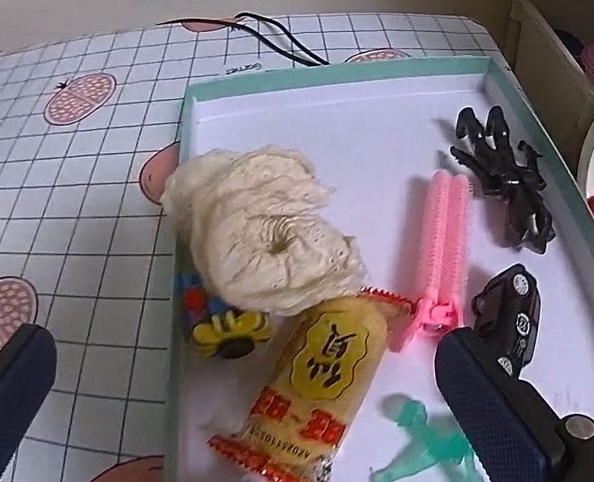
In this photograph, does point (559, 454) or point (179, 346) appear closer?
point (559, 454)

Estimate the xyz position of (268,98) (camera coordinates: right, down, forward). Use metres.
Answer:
(-0.019, -0.101, 0.314)

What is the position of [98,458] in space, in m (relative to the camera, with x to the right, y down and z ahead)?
(-0.093, 0.109, 0.191)

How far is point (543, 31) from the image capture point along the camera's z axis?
1.246 ft

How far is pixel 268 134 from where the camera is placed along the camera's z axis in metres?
0.305

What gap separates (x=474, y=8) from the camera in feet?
1.532

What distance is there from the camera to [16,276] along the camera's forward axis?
0.250 metres

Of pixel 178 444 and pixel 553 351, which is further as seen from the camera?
pixel 553 351

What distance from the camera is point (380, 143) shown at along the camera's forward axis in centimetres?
29.7

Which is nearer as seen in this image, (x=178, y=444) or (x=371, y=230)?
(x=178, y=444)

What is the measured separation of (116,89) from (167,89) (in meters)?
0.050

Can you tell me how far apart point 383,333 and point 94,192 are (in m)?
0.210

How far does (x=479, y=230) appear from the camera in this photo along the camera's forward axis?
0.255m

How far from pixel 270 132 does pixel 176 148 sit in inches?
2.64

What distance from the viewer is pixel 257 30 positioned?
395 mm

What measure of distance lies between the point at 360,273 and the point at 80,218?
0.186 meters

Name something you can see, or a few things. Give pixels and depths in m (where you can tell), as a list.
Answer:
- pink clip (443,258): 0.222 m
- yellow snack packet (320,395): 0.184 m
- cream scrunchie (272,235): 0.208 m
- teal-rimmed tray (383,68): 0.309 m
- black toy car (510,314): 0.194 m
- black cord (279,42)

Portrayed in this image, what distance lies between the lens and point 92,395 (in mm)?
210
